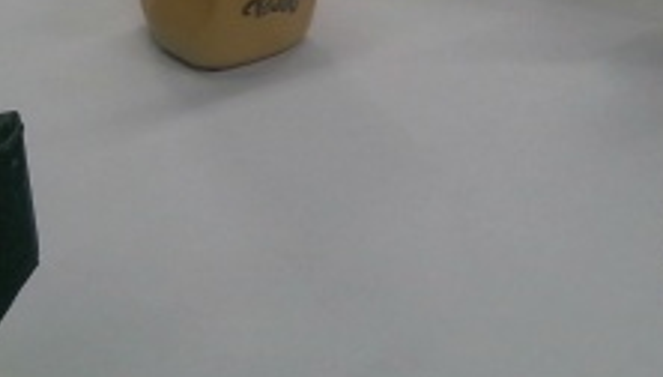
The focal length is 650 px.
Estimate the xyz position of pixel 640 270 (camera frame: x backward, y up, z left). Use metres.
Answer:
(-0.246, -0.029, -0.111)

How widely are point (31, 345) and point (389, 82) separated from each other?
0.196m

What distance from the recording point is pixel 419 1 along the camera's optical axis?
38.1cm

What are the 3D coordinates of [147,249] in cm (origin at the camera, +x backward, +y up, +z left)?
(-21.5, -2.0, 6.1)

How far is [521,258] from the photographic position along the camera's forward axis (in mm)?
240

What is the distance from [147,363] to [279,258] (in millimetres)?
56

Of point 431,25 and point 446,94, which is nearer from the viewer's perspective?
point 446,94

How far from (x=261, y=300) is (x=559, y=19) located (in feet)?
0.906

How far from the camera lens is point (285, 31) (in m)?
0.299

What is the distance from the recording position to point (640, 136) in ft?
1.014

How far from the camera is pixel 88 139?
24.9 cm

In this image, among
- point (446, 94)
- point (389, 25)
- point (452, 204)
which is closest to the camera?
point (452, 204)

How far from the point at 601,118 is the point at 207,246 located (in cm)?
20.2

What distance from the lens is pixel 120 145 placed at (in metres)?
0.249

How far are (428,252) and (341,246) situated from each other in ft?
0.101

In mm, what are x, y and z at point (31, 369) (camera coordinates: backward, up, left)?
(-178, -50, 83)

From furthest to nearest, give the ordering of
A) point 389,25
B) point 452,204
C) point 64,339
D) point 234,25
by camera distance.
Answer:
1. point 389,25
2. point 234,25
3. point 452,204
4. point 64,339

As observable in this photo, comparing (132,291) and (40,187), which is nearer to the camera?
(132,291)

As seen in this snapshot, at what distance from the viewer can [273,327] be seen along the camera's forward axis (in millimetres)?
202

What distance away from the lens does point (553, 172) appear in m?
0.281

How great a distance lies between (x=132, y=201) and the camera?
0.751 feet

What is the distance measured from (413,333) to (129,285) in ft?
0.296

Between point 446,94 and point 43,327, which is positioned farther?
point 446,94
